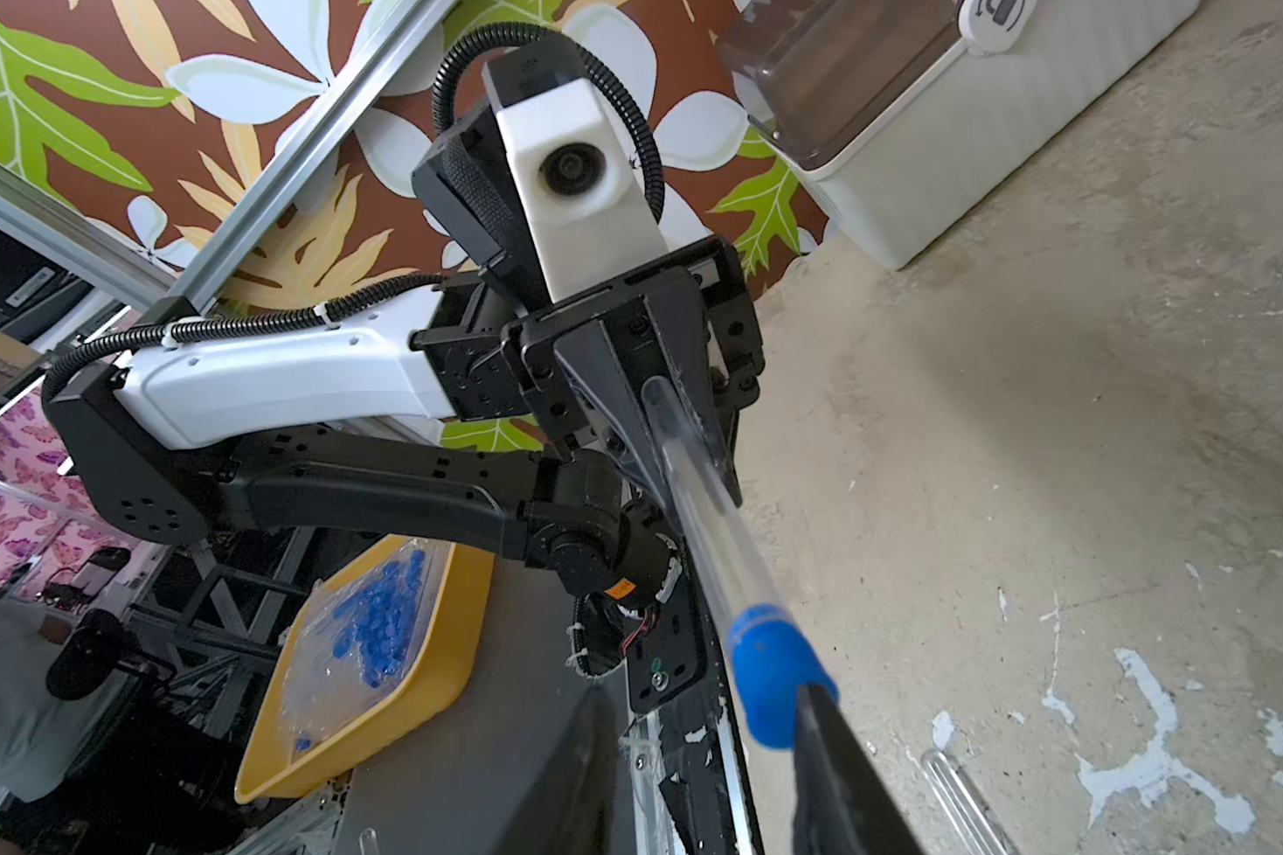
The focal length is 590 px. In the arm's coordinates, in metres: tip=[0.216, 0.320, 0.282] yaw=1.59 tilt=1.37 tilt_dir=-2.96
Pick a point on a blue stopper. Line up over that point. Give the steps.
Blue stopper: at (771, 677)
Spot straight below the gripper: (734, 735)
Gap right in the image ≈ 0.010 m
Gap up in the image ≈ 0.006 m
Image right, in the arm's axes = (cos(yaw), sin(yaw)) = (cos(1.59), sin(1.59)) = (-0.019, 1.000)
Image up, in the arm's axes = (-sin(yaw), cos(yaw)) = (-1.000, -0.019)
Move = gap right · image right + gap up · image up = 0.010 · (-0.019, 1.000) + 0.006 · (-1.000, -0.019) = (-0.006, 0.010) m
Goal = tip + move = (0.216, 0.320) + (-0.006, 0.010) = (0.210, 0.330) m
Length of the move = √((-0.006)² + 0.010²) = 0.012 m
Lined up before moving (within 0.02 m)? 0.012 < 0.02, so yes
